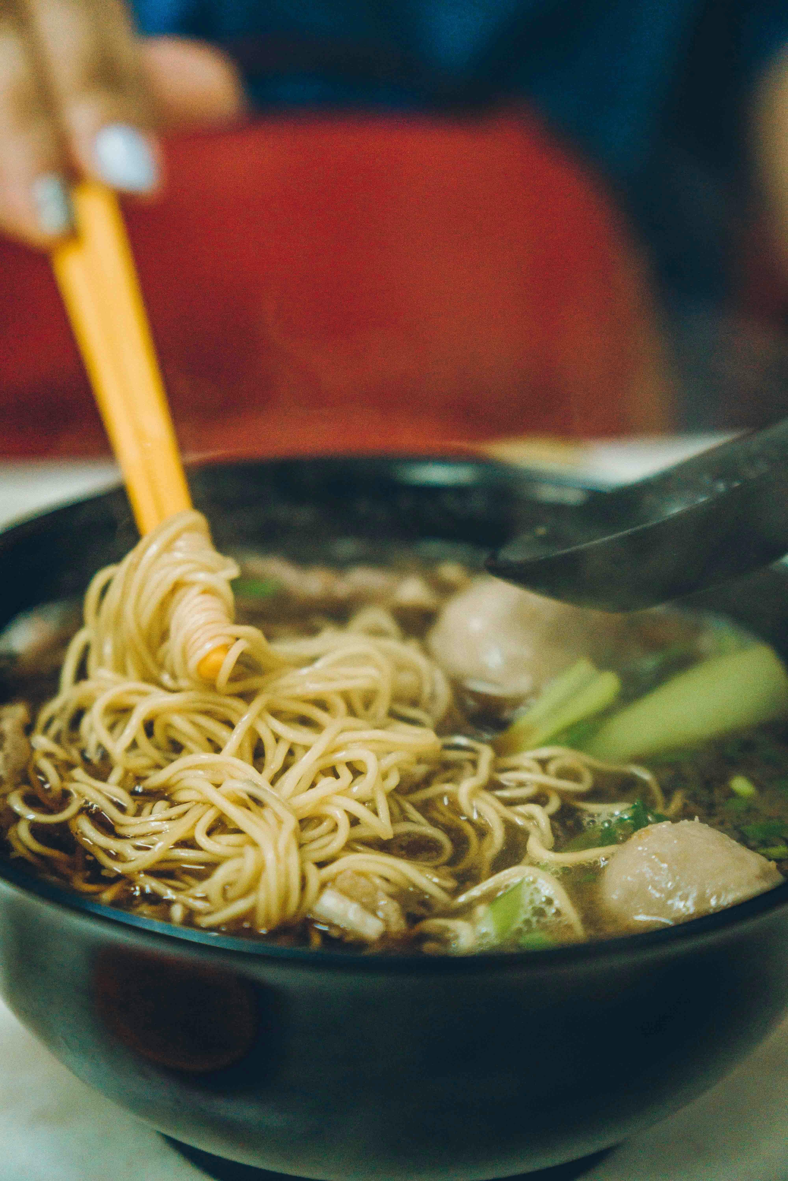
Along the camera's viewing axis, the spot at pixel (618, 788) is 26.1 cm out.
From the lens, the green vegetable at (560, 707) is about 28.0 cm away.
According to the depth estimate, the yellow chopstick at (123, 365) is 28.4 cm from the camera.
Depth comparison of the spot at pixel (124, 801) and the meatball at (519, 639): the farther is the meatball at (519, 639).
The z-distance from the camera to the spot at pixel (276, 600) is 31.9 cm.
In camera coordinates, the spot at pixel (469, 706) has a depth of 28.3 cm.
